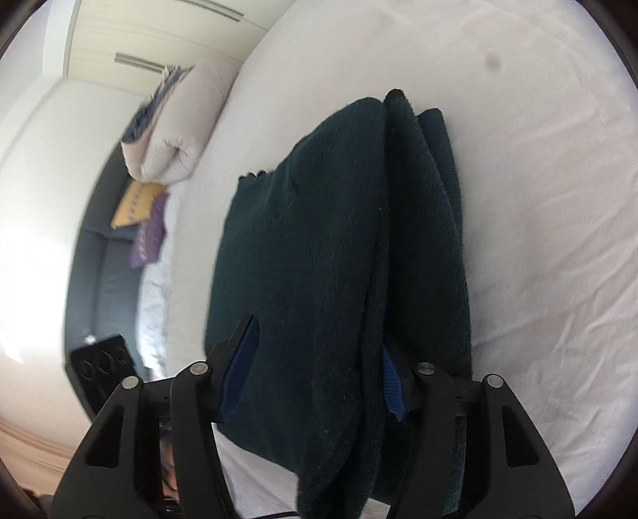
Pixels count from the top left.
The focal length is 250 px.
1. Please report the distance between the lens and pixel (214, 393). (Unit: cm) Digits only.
6.8
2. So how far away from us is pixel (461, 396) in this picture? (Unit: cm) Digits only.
6.3
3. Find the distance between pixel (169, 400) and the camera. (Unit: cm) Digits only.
6.2
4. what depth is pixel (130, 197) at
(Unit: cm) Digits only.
115.4
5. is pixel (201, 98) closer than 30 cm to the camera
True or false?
False
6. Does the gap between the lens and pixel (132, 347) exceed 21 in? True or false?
True
